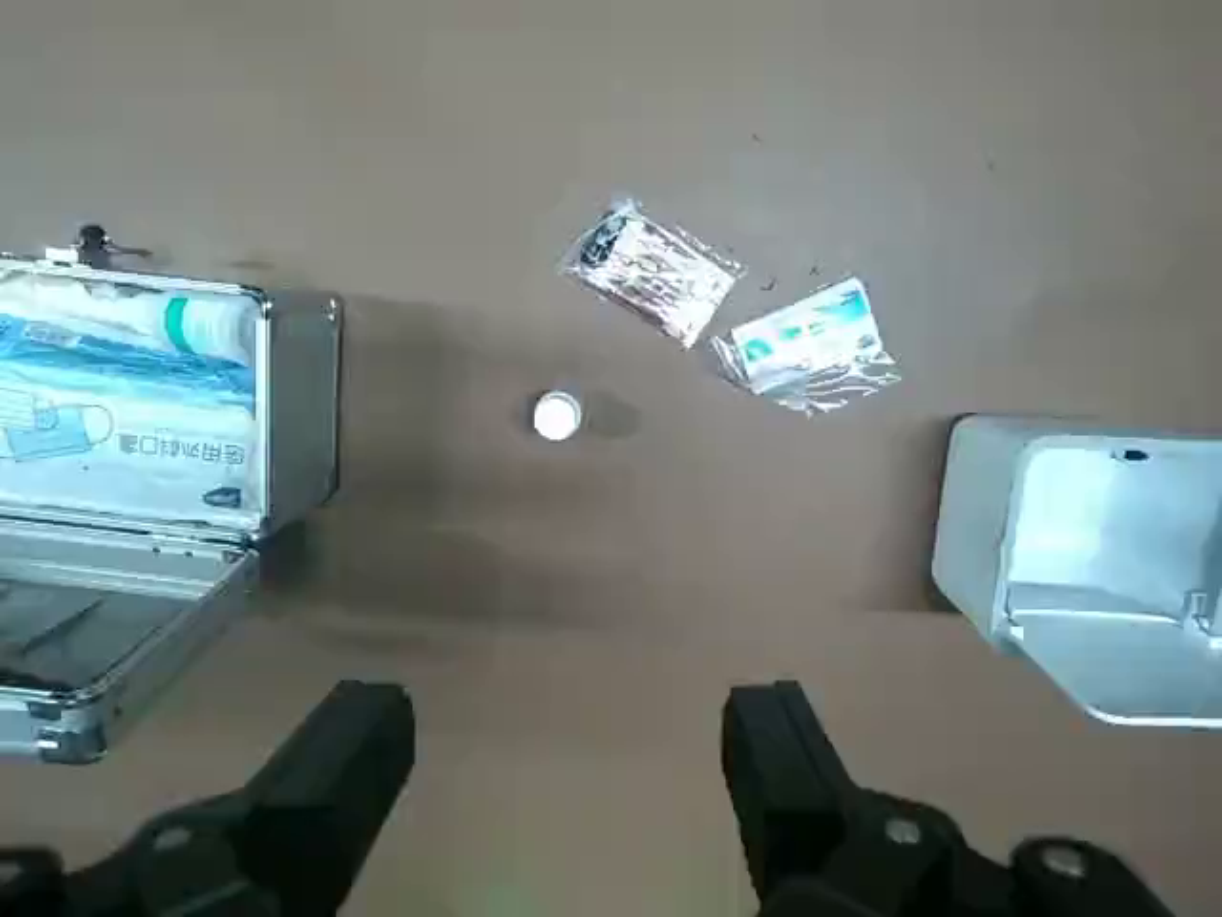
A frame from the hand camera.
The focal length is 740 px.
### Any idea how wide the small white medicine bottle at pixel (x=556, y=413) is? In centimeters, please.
3.3 cm

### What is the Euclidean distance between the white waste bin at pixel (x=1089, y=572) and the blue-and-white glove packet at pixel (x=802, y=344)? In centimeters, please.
28.8 cm

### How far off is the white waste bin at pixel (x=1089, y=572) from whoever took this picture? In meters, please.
0.570 m

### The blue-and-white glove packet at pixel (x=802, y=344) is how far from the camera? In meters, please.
0.550 m

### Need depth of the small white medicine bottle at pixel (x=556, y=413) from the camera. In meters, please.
0.508 m

